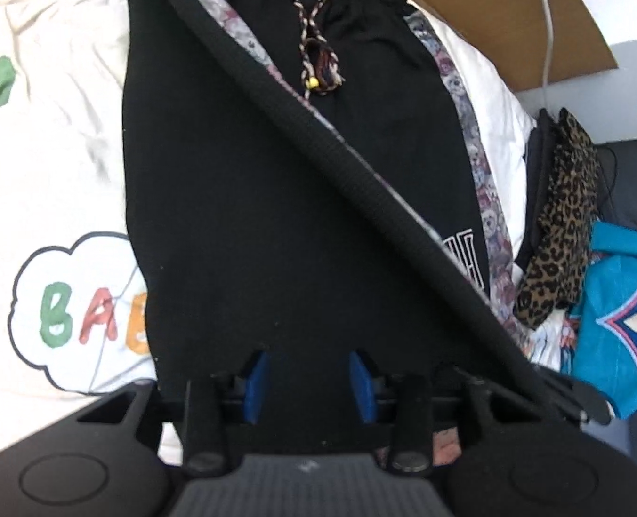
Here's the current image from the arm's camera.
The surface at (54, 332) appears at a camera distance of 7.3 in.
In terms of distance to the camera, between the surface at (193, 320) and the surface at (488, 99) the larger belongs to the surface at (488, 99).
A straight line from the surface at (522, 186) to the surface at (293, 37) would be 13.4 in long.
